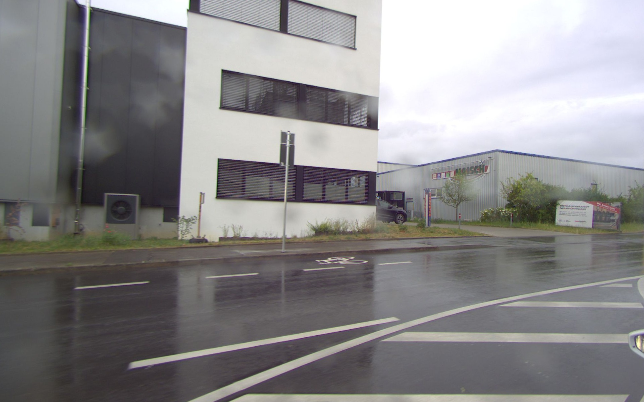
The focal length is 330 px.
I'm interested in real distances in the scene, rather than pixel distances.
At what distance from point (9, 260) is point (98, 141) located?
7256 millimetres

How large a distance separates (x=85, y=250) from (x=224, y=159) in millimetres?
6917

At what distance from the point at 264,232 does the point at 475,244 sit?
8603mm

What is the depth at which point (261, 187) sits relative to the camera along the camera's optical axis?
14934 millimetres

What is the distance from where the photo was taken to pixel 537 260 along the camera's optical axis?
23.0 m

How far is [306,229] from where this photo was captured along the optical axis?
530 inches

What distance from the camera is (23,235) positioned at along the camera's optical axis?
11.3 metres

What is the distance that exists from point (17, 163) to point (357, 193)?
13.3 meters

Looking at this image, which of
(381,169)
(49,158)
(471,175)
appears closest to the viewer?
(49,158)

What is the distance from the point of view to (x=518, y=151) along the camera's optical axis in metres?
28.7

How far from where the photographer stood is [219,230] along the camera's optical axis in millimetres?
14078

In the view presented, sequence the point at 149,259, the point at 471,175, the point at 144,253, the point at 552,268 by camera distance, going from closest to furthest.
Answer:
the point at 149,259 < the point at 144,253 < the point at 552,268 < the point at 471,175

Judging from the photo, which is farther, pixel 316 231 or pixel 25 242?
pixel 316 231

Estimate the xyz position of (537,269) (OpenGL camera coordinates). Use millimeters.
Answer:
(15055, -4500, -23363)

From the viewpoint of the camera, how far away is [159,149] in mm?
13695

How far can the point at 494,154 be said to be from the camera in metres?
27.7

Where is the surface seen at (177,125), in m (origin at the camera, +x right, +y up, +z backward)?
(-6.16, 3.14, -13.88)

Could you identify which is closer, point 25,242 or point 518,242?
point 25,242

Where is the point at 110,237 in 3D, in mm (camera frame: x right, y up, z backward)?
(-6374, -979, -9819)

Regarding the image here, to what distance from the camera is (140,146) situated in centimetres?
1346

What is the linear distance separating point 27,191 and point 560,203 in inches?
1161

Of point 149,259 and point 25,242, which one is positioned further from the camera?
point 25,242

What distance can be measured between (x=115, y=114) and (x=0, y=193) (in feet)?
14.8
